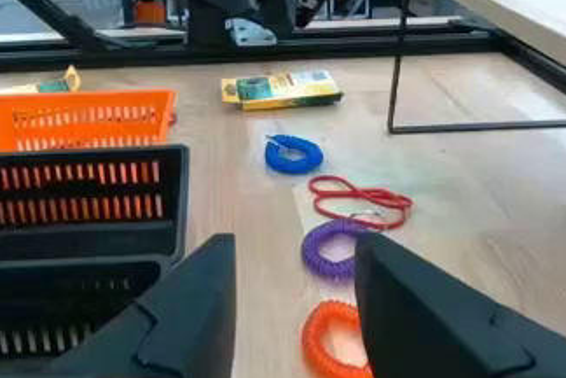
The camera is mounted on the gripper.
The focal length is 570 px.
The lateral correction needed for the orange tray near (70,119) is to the left.
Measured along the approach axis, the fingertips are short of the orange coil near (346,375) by 11.5 cm.
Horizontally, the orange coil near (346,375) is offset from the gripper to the right.
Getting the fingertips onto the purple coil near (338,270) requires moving 4.7 cm to the right, 12.2 cm down and 19.1 cm forward.
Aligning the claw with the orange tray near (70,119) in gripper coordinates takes 15.0 cm to the left and 7.9 cm down.
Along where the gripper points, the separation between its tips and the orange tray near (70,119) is 35.2 cm.
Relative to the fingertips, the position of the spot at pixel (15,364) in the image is lower.
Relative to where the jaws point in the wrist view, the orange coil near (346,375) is 13.2 cm down.
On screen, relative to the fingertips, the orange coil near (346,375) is lower.
